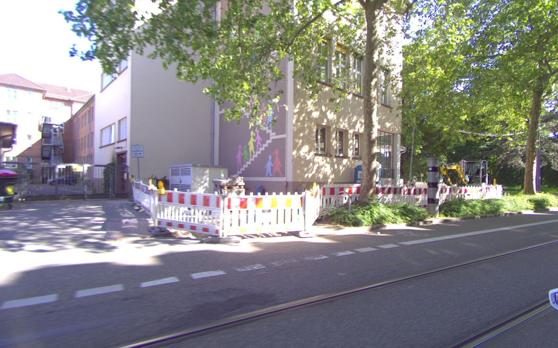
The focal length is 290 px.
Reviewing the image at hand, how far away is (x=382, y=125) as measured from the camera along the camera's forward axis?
67.3ft

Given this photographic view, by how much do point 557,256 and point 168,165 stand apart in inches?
615

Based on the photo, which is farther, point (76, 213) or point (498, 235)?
point (76, 213)

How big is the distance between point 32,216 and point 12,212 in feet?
5.25

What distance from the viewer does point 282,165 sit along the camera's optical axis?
14.8 m

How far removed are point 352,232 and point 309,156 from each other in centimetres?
760

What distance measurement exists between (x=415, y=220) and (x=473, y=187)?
7500 millimetres

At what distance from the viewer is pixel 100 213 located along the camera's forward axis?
34.4 ft

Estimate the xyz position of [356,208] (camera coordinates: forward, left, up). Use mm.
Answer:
(9453, -2493, -1066)

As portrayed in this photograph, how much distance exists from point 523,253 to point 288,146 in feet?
32.8

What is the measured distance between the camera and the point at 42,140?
194 ft

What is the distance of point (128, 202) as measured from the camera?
43.7 feet

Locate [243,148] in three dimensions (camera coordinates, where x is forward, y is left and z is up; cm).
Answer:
(1739, 213, 144)

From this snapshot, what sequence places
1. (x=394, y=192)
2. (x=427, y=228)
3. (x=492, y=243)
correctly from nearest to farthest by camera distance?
(x=492, y=243) → (x=427, y=228) → (x=394, y=192)

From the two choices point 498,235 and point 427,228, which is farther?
point 427,228

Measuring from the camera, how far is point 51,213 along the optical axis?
33.1 ft

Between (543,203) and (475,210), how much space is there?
7132 millimetres

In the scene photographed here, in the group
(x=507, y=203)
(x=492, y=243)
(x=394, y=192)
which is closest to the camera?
(x=492, y=243)

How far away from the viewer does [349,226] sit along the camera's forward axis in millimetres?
8545

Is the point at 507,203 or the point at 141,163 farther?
the point at 141,163

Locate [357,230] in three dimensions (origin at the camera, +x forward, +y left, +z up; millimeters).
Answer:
(8604, -2304, -1585)

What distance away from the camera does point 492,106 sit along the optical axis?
59.6 ft

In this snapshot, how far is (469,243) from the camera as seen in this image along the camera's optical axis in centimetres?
685
